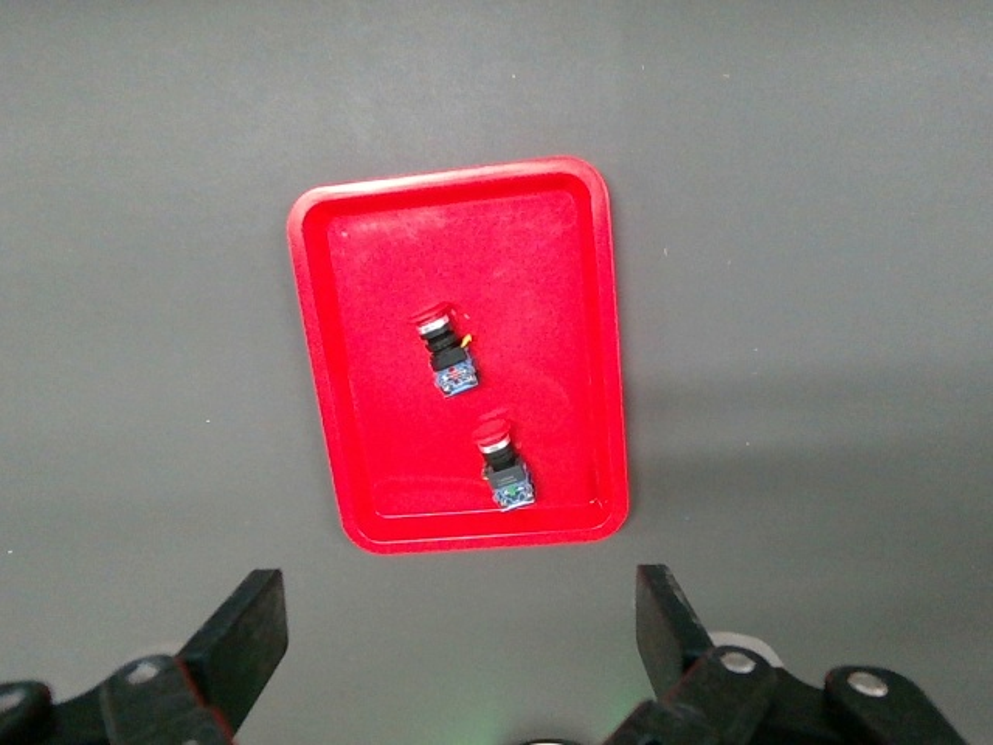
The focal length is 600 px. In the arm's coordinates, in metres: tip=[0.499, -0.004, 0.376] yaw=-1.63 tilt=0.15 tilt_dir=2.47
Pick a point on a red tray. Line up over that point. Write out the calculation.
Red tray: at (508, 244)
Going straight down, the gripper lands at: (526, 360)
Gap right in the image ≈ -0.014 m
Gap up in the image ≈ 0.101 m
Image right, in the arm's axes = (cos(yaw), sin(yaw)) = (cos(-1.63), sin(-1.63)) = (-0.059, -0.998)
Image up, in the arm's axes = (-sin(yaw), cos(yaw)) = (0.998, -0.059)
Move = gap right · image right + gap up · image up = -0.014 · (-0.059, -0.998) + 0.101 · (0.998, -0.059) = (0.102, 0.008) m
Target = tip + move = (0.499, -0.004) + (0.102, 0.008) = (0.601, 0.004) m
Distance to move = √(0.102² + 0.008²) = 0.102 m
Lined up already (within 0.02 m)? 0.102 ≥ 0.02, so no
